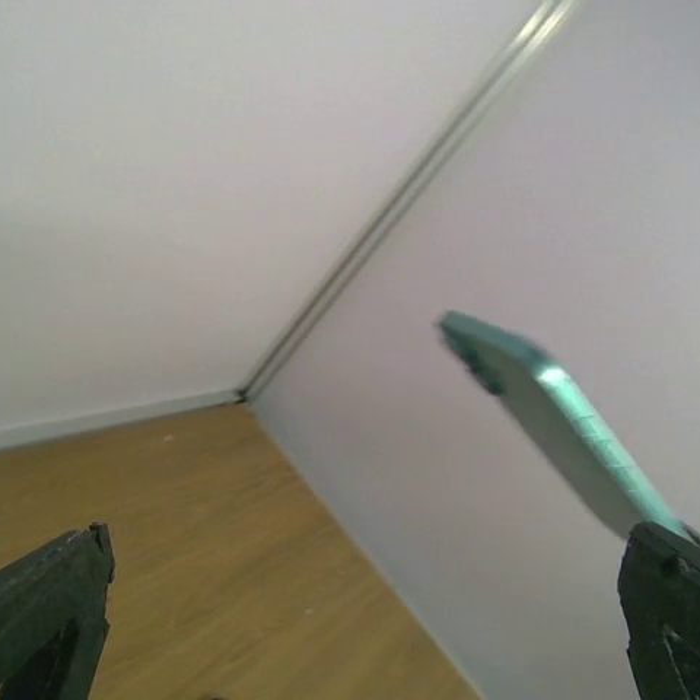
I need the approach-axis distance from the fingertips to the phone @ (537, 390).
3.3 inches.
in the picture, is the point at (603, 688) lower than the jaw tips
Yes.
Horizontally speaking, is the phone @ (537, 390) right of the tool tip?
Yes.
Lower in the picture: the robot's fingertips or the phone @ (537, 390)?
The robot's fingertips.
